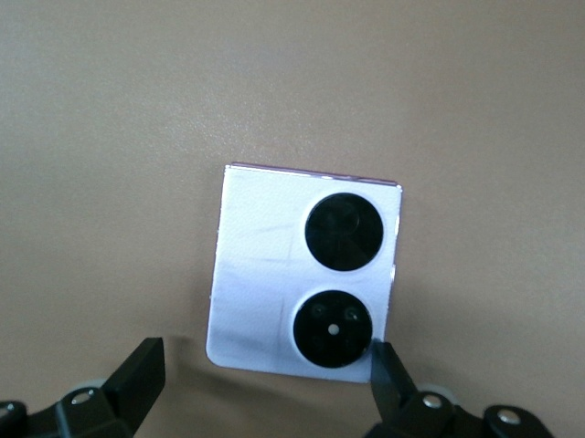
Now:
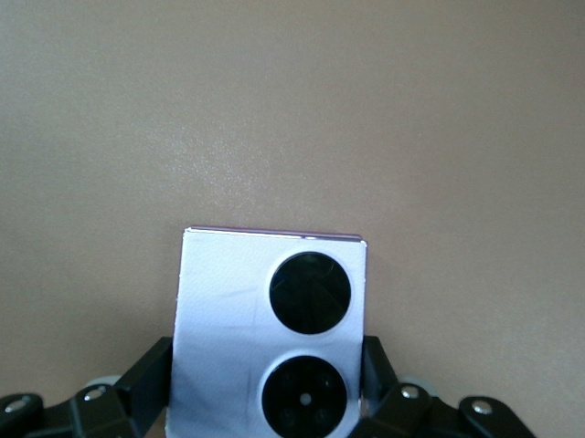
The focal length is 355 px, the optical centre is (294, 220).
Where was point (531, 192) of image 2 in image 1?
[536, 81]
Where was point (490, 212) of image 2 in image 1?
[493, 110]
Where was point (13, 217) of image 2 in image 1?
[43, 202]
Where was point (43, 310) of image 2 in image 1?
[88, 279]
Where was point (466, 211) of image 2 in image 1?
[468, 113]
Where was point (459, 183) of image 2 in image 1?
[456, 87]
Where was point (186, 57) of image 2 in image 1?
[162, 16]
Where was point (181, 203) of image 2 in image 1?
[187, 160]
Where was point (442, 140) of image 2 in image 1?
[433, 46]
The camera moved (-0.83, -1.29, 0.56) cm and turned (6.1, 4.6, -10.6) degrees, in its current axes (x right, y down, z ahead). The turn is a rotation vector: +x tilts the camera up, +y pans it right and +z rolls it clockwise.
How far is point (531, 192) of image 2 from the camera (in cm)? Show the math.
In image 1: (536, 81)
Lens distortion: small
Without the rotation = (536, 81) rotated by (-6.1, -4.6, 10.6) degrees = (507, 169)
Disparity in x = 507 - 531 = -24 px
Pixels from centre = 507 - 294 = 213 px
Depth = (focal length * move right - pixels from centre * move ahead) / disparity = (355 * (-0.83) - 213 * 0.56) / (-24) = (-294.65 - 119.28) / (-24) = -413.93 / (-24) = 17.2 cm
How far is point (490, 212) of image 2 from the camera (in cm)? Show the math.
In image 1: (493, 110)
Lens distortion: small
Without the rotation = (493, 110) rotated by (-6.1, -4.6, 10.6) degrees = (466, 187)
Disparity in y = 187 - 212 = -25 px
Pixels from centre = 187 - 220 = -33 px
Depth = (focal length * move down - pixels from centre * move ahead) / disparity = (355 * (-1.29) - (-33) * 0.56) / (-25) = (-457.95 - (-18.48)) / (-25) = -439.47 / (-25) = 17.6 cm
